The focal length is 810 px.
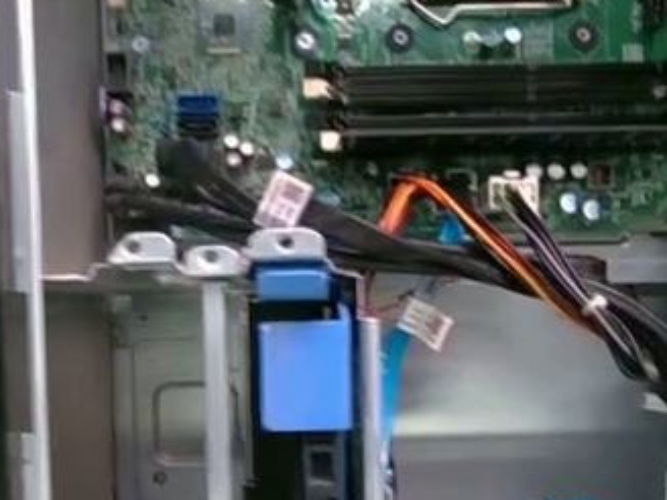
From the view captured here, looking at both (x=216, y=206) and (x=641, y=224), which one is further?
(x=641, y=224)

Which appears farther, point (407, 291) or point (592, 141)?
point (592, 141)

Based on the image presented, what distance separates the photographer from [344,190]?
13.18 inches

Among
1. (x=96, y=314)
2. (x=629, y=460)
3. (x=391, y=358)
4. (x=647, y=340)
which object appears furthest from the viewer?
(x=629, y=460)

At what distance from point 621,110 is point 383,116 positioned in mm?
96

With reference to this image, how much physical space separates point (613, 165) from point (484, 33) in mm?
74

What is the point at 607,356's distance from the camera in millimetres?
351

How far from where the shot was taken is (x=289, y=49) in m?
0.339

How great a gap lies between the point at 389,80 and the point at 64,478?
0.194 m

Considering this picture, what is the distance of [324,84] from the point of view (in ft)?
1.048

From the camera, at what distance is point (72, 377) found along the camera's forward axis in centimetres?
27.9

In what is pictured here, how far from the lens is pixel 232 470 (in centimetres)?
19.3

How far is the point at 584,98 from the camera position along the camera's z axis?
33.4 cm

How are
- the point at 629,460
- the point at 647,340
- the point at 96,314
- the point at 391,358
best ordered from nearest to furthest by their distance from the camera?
the point at 647,340
the point at 391,358
the point at 96,314
the point at 629,460

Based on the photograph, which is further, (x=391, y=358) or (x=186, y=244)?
(x=186, y=244)

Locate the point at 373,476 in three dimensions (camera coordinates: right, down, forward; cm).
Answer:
(1.0, 5.8, 20.0)

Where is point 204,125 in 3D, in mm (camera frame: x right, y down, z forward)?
(-51, -49, 329)

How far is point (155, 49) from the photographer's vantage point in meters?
0.338

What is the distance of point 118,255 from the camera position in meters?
0.191

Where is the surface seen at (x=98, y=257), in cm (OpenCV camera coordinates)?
(-9.2, 0.3, 31.8)

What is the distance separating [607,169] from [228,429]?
210 mm

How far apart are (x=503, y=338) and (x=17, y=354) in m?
0.226
